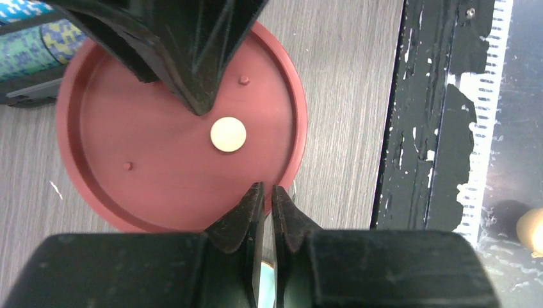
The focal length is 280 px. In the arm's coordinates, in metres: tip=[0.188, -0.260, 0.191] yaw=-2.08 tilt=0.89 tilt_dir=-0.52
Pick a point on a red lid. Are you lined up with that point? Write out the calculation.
Red lid: pixel (161, 184)
Spot straight below the gripper: (267, 174)
Gap right in the picture ≈ -0.064 m
Gap up in the picture ≈ 0.001 m
Picture right, in the arm's axes = (cos(yaw), sin(yaw)) = (cos(-2.08), sin(-2.08)) = (-0.487, -0.873)
Picture up, in the arm's axes = (-sin(yaw), cos(yaw)) = (0.873, -0.487)
Move = gap right × picture right + gap up × picture up = -0.064 × (-0.487, -0.873) + 0.001 × (0.873, -0.487) = (0.032, 0.055) m
Target = tip + move = (0.188, -0.260) + (0.032, 0.055) = (0.220, -0.205) m
Distance to move = √(0.032² + 0.055²) = 0.064 m
Lined up (within 0.02 m)? 0.064 ≥ 0.02, so no
